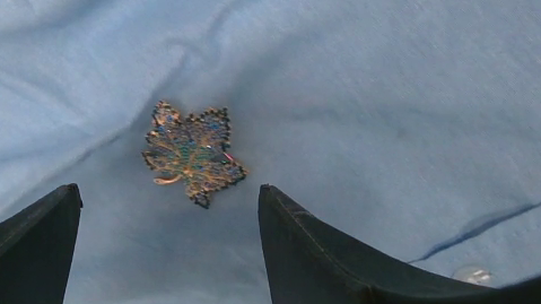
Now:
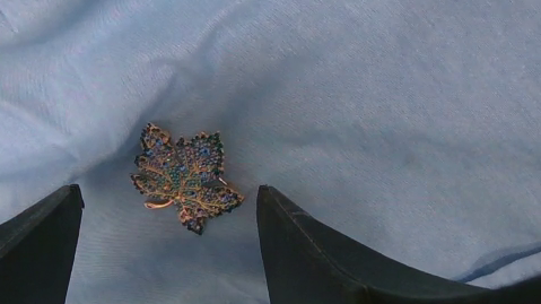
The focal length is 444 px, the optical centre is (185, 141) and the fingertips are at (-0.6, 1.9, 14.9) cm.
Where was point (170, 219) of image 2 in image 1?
[178, 194]
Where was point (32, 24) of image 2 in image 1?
[53, 8]
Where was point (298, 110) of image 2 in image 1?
[299, 86]
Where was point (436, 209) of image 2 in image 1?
[426, 178]
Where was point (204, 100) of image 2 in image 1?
[213, 77]
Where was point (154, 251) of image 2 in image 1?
[162, 224]
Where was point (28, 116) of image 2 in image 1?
[45, 98]
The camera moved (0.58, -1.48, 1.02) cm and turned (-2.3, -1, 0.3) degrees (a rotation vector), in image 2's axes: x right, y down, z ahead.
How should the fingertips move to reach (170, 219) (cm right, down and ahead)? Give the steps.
Same point in image 1: (178, 194)
Lens distortion: small
Corrected for the turn = (178, 194) rotated by (2.3, 1, -0.3) degrees = (186, 176)
Shift in y = 176 - 219 = -43 px
Pixels from centre = 176 - 141 = 35 px
Depth = (focal length * move down - pixels from centre * move ahead) / shift = (444 * (-1.48) - 35 * 1.02) / (-43) = (-657.12 - 35.7) / (-43) = -692.82 / (-43) = 16.1 cm
Right of the camera = (x - centre x) * depth / focal length = (170 - 185) * 16.1 / 444 = -0.5 cm
Down from the camera = (y - centre y) * depth / focal length = (219 - 141) * 16.1 / 444 = 2.8 cm
From the fingertips = (right, down, depth) - fingertips = (-0.5, 2.8, 16.1) - (-0.6, 1.9, 14.9) = (0.1, 0.9, 1.2) cm
Between the fingers? maybe
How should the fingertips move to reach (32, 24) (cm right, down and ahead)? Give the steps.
Same point in image 1: (53, 8)
Lens distortion: small
Corrected for the turn = (53, 8) rotated by (2.3, 1, -0.3) degrees = (59, -10)
Shift in y = -10 - 24 = -34 px
Pixels from centre = -10 - 141 = -151 px
Depth = (focal length * move down - pixels from centre * move ahead) / shift = (444 * (-1.48) - (-151) * 1.02) / (-34) = (-657.12 - (-154.02)) / (-34) = -503.1 / (-34) = 14.8 cm
Right of the camera = (x - centre x) * depth / focal length = (32 - 185) * 14.8 / 444 = -5.1 cm
Down from the camera = (y - centre y) * depth / focal length = (24 - 141) * 14.8 / 444 = -3.9 cm
From the fingertips = (right, down, depth) - fingertips = (-5.1, -3.9, 14.8) - (-0.6, 1.9, 14.9) = (-4.5, -5.8, -0.1) cm
Between the fingers? no
